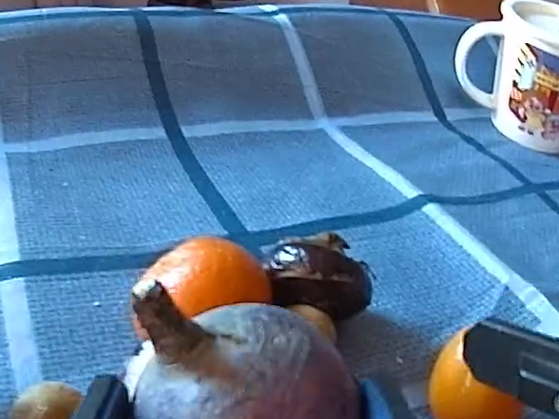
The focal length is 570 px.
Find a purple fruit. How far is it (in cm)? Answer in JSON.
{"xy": [245, 401], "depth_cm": 9.9}
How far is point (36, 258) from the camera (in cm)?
23.0
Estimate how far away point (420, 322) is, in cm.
22.7
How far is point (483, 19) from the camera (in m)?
1.144
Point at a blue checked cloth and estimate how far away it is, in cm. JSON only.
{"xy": [22, 157], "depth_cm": 29.1}
